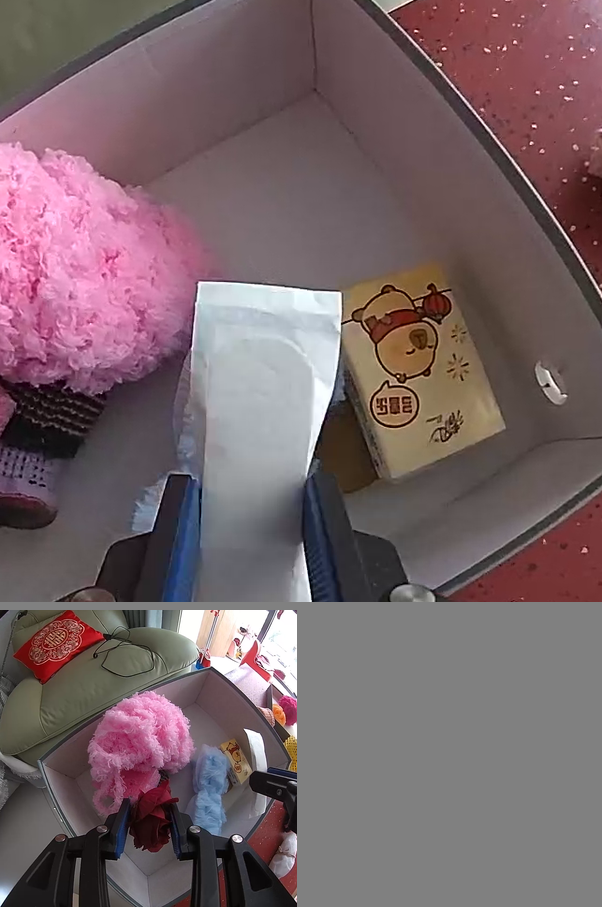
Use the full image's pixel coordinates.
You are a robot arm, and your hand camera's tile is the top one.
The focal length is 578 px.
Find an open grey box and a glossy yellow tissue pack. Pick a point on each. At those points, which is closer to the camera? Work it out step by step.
Open grey box: pixel (590, 309), depth ≈ 14.5 cm
Glossy yellow tissue pack: pixel (418, 384), depth ≈ 21.1 cm
Comparison: 14.5 < 21.1
Closer to the camera: open grey box
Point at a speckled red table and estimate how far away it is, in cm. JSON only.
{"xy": [544, 10], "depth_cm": 26.3}
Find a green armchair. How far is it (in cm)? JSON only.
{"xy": [1, 19], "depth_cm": 45.1}
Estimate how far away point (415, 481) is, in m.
0.230
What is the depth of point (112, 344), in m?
0.196
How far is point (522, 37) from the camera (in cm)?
26.2
